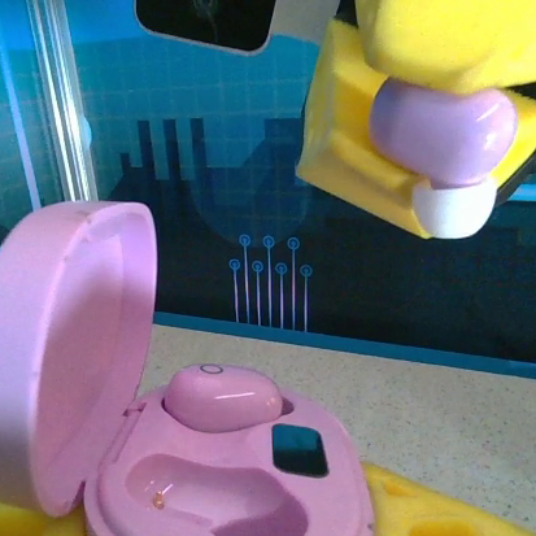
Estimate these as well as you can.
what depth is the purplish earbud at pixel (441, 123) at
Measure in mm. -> 69 millimetres
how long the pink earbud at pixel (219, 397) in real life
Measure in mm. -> 21 millimetres
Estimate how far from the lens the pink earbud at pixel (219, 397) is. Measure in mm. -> 84 millimetres
